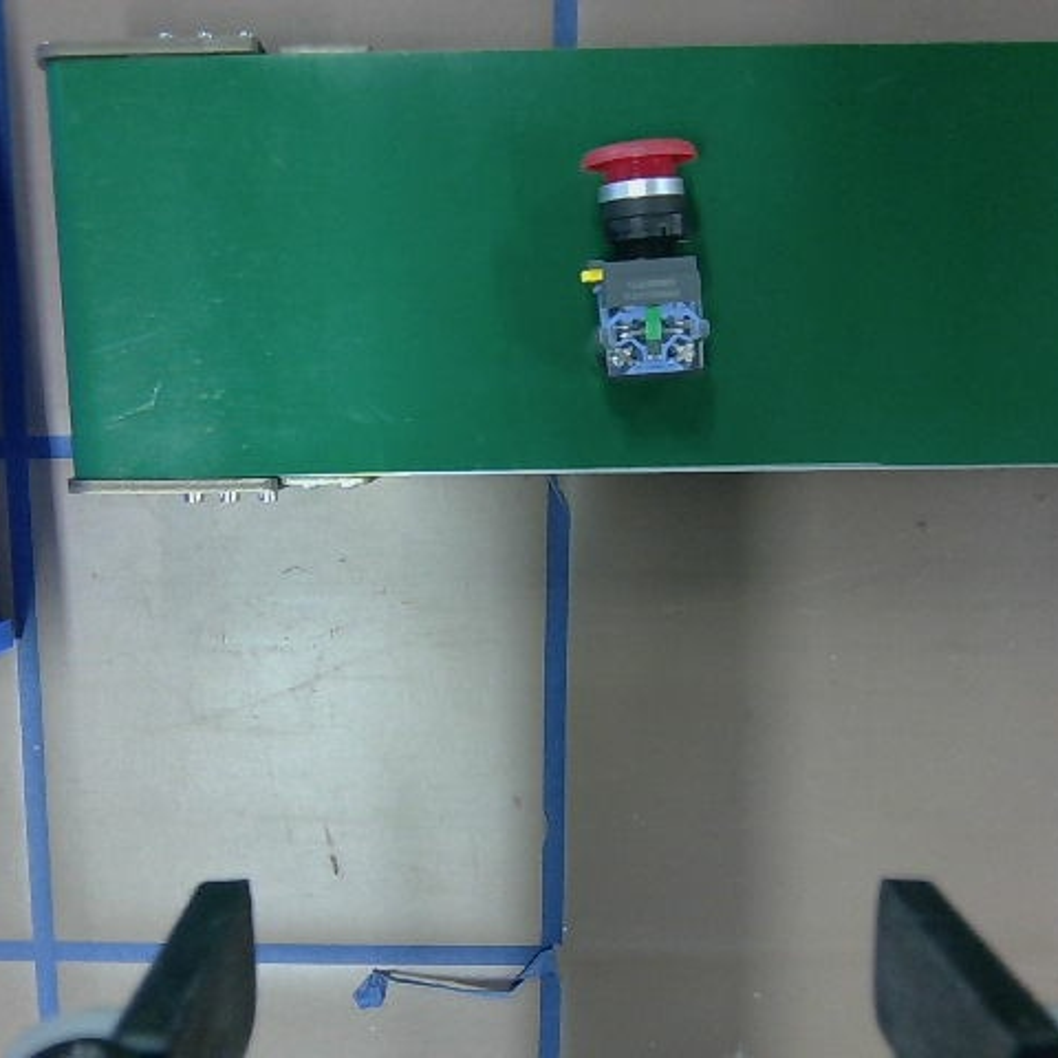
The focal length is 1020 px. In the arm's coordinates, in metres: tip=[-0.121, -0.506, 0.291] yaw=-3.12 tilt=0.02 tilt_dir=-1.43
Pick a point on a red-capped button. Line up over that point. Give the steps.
Red-capped button: at (629, 159)
Where the gripper would land: (530, 601)
Error right in the picture ≈ 0.036 m
Error up in the picture ≈ 0.170 m
Picture right, in the arm's axes = (cos(yaw), sin(yaw)) = (cos(-3.12), sin(-3.12)) = (-1.000, -0.022)
Picture up, in the arm's axes = (-sin(yaw), cos(yaw)) = (0.022, -1.000)
Move = error right × picture right + error up × picture up = 0.036 × (-1.000, -0.022) + 0.170 × (0.022, -1.000) = (-0.032, -0.171) m
Goal = tip + move = (-0.121, -0.506) + (-0.032, -0.171) = (-0.153, -0.677) m
Length of the move = √((-0.032)² + (-0.171)²) = 0.174 m
Already lined up (within 0.02 m)? 0.174 ≥ 0.02, so no
